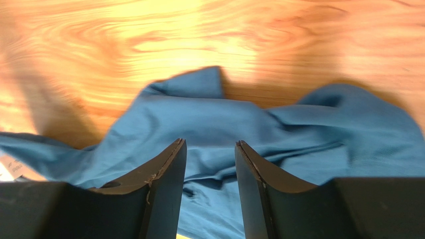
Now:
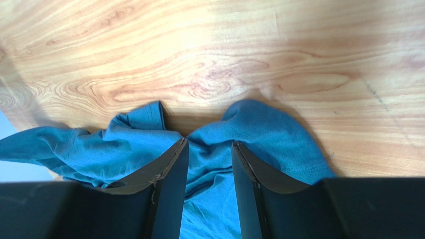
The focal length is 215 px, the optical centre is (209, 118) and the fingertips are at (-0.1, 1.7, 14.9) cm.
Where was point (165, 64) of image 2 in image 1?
[218, 7]
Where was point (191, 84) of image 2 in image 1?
[244, 32]
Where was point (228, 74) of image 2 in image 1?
[295, 22]
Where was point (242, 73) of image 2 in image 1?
[312, 21]
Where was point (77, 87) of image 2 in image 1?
[81, 31]
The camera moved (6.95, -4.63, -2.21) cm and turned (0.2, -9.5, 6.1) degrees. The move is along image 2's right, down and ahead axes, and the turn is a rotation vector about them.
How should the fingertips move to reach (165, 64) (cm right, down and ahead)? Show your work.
Same point in image 1: (218, 7)
Lens distortion: small
With the camera's turn undone = (218, 7) rotated by (-0.2, 9.5, -6.1) degrees = (242, 4)
Shift in x = 242 − 165 = 77 px
Pixels from centre = 242 − 209 = 33 px
Depth = (focal length × move right − pixels from centre × move ahead) / shift = (215 × 6.95 − 33 × (-2.21)) / 77 = (1494.25 − (-72.93)) / 77 = 1567.18 / 77 = 20.4 cm
Right of the camera = (x − centre x) × depth / focal length = (165 − 209) × 20.4 / 215 = -4.2 cm
Down from the camera = (y − centre y) × depth / focal length = (64 − 118) × 20.4 / 215 = -5.1 cm
Offset = (right, down, depth) − fingertips = (-4.2, -5.1, 20.4) − (-0.1, 1.7, 14.9) = (-4.1, -6.8, 5.5) cm
Would the fingertips close on that exact spot? no
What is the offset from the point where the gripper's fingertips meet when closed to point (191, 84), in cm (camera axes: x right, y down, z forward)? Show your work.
Same point in image 1: (244, 32)
Lens distortion: small
With the camera's turn undone = (244, 32) rotated by (-0.2, 9.5, -6.1) degrees = (272, 24)
Shift in x = 272 − 191 = 81 px
Pixels from centre = 272 − 209 = 63 px
Depth = (focal length × move right − pixels from centre × move ahead) / shift = (215 × 6.95 − 63 × (-2.21)) / 81 = (1494.25 − (-139.23)) / 81 = 1633.48 / 81 = 20.2 cm
Right of the camera = (x − centre x) × depth / focal length = (191 − 209) × 20.2 / 215 = -1.7 cm
Down from the camera = (y − centre y) × depth / focal length = (84 − 118) × 20.2 / 215 = -3.2 cm
Offset = (right, down, depth) − fingertips = (-1.7, -3.2, 20.2) − (-0.1, 1.7, 14.9) = (-1.6, -4.9, 5.3) cm
Would the fingertips close on that exact spot? no
